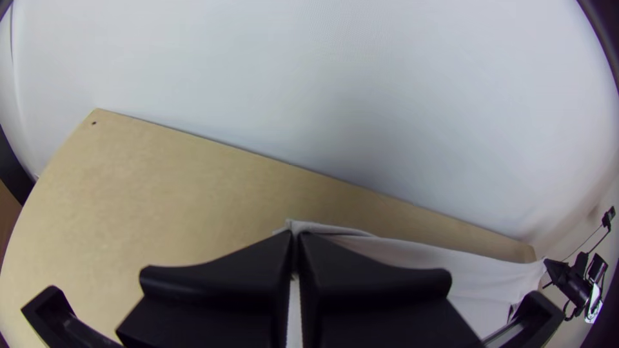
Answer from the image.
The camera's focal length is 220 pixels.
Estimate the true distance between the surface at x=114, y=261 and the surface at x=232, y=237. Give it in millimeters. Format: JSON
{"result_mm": 105}
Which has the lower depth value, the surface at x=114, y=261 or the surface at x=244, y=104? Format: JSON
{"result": "surface at x=114, y=261"}
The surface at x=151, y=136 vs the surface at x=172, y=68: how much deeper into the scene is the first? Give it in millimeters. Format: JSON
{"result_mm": 29}
